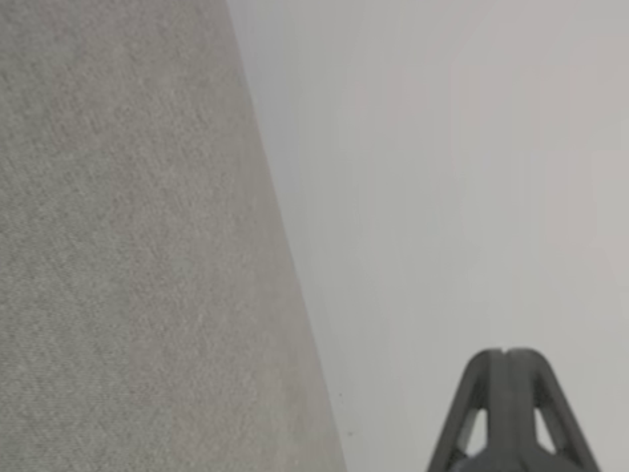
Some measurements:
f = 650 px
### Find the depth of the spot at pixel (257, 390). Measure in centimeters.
37.5 centimeters

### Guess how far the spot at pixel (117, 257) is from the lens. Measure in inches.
10.3 inches

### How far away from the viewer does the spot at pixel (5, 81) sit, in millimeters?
219 millimeters

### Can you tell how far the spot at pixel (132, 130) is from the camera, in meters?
0.279 meters

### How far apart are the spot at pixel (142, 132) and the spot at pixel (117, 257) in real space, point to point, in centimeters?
5.5 centimeters

